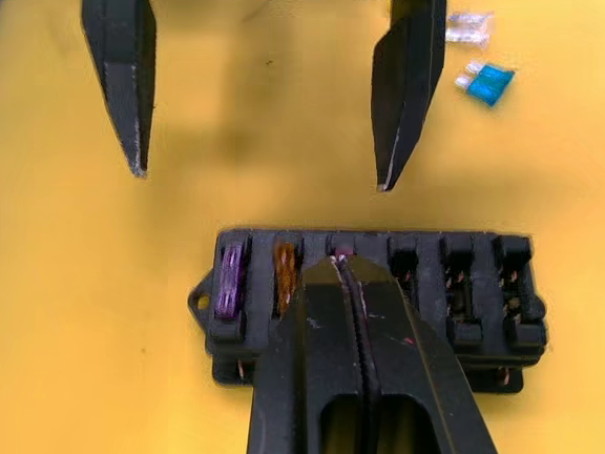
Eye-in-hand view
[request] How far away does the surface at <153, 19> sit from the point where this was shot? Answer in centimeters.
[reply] Somewhere near 12.0 centimeters.
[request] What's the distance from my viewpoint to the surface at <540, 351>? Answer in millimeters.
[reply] The depth is 104 millimeters.
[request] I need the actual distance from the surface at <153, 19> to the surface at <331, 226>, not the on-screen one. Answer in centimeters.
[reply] Estimated: 8.6 centimeters.
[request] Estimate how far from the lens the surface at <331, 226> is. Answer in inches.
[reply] About 5.8 inches.
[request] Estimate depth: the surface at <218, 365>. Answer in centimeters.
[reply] 12.4 centimeters or so.
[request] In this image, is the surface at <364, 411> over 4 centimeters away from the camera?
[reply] yes
